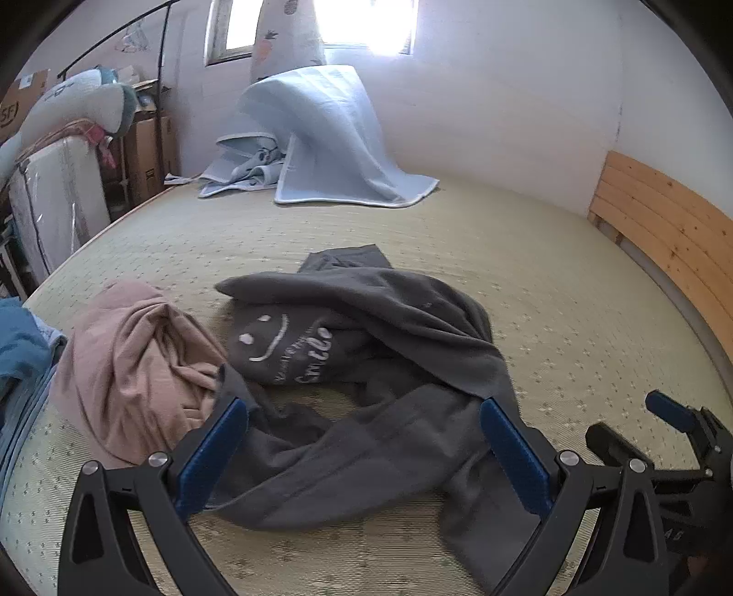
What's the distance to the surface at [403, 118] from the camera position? It's about 973 millimeters away.
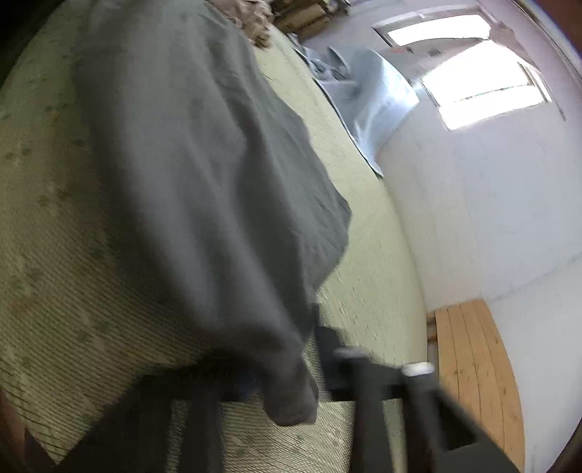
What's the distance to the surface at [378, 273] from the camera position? It's about 449 millimeters away.
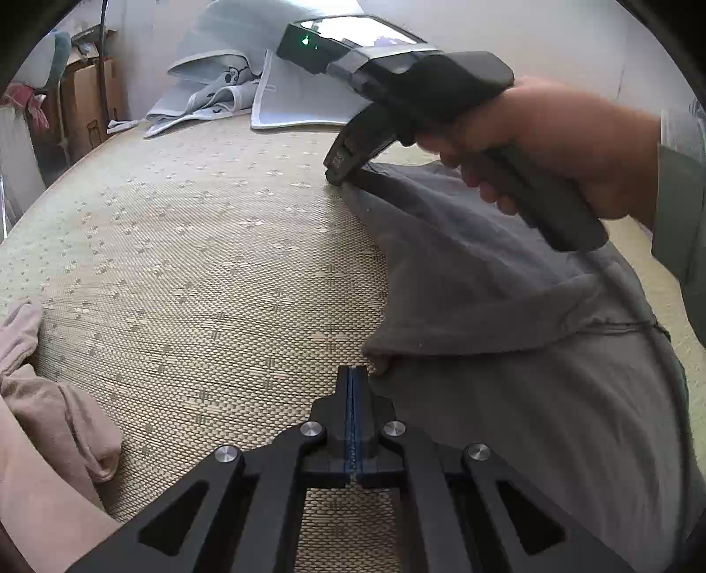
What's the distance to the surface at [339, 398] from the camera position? It's about 94 millimeters away.
